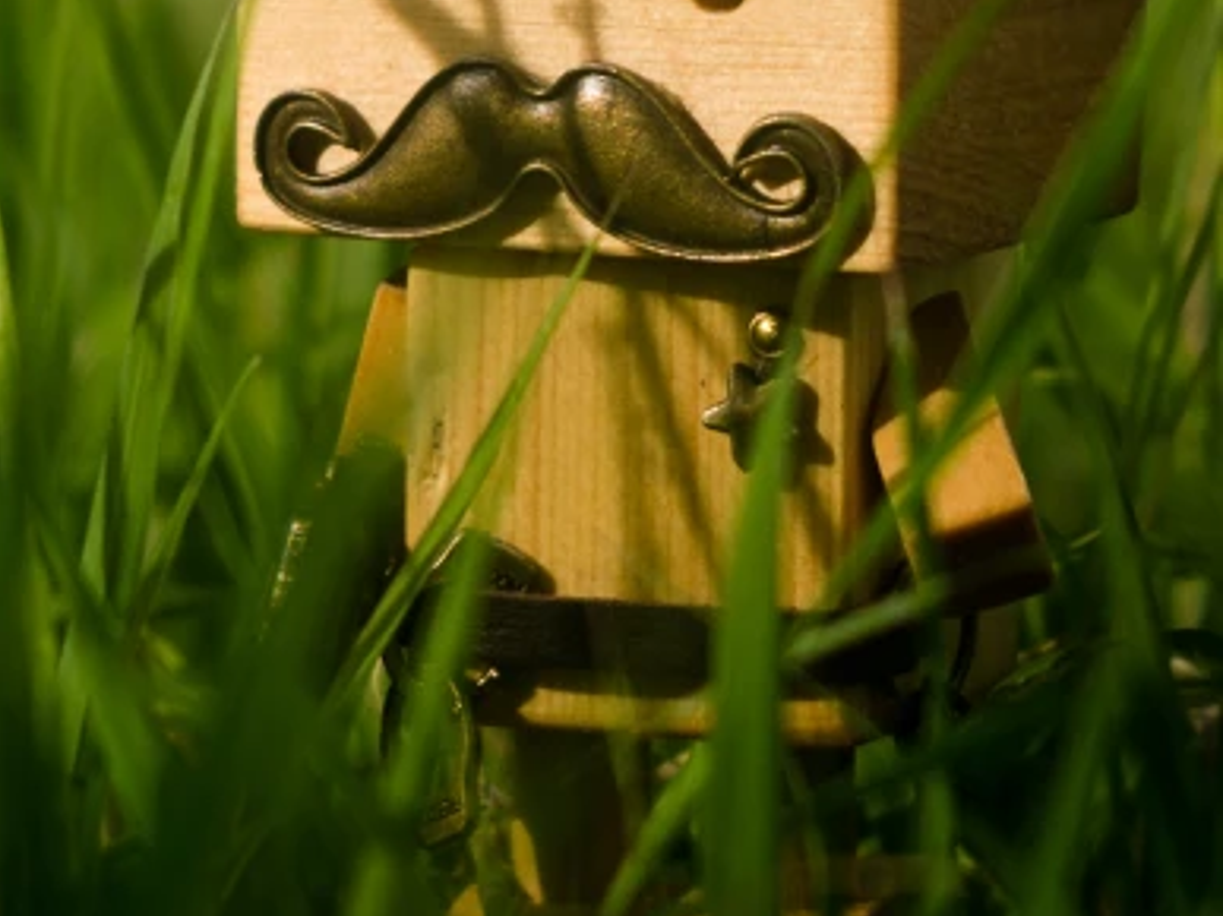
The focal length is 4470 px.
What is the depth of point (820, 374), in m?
0.400
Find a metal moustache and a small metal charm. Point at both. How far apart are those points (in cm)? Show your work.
Metal moustache: at (576, 153), depth: about 39.6 cm
Small metal charm: at (760, 386), depth: about 40.0 cm
Gap in the image plane: about 2.7 cm
Depth gap = 40.0 - 39.6 = 0.4 cm
Straight-line distance = sqrt(gap in the image plane^2 + depth gap^2) = sqrt(2.7^2 + 0.4^2) = 2.7 cm
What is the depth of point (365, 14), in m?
0.413
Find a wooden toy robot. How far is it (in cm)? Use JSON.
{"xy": [687, 156], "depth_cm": 39.3}
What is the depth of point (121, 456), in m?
0.373
